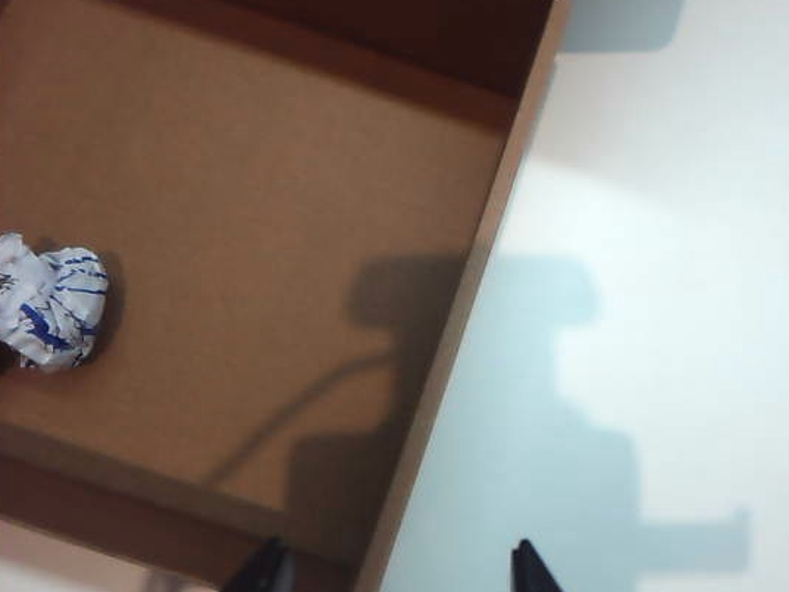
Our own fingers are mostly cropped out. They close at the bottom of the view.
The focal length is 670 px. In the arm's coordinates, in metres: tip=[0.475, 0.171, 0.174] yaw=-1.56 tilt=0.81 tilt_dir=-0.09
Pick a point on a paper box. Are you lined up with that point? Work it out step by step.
Paper box: at (281, 138)
Where the gripper would land if lowered vertically: (402, 529)
Error right in the picture ≈ -0.052 m
Error up in the picture ≈ 0.133 m
Picture right, in the arm's axes = (cos(yaw), sin(yaw)) = (cos(-1.56), sin(-1.56)) = (0.011, -1.000)
Picture up, in the arm's axes = (-sin(yaw), cos(yaw)) = (1.000, 0.011)
Move = error right × picture right + error up × picture up = -0.052 × (0.011, -1.000) + 0.133 × (1.000, 0.011) = (0.132, 0.053) m
Goal = tip + move = (0.475, 0.171) + (0.132, 0.053) = (0.607, 0.224) m
Length of the move = √(0.132² + 0.053²) = 0.142 m
Lined up (within 0.02 m)? 0.142 ≥ 0.02, so no
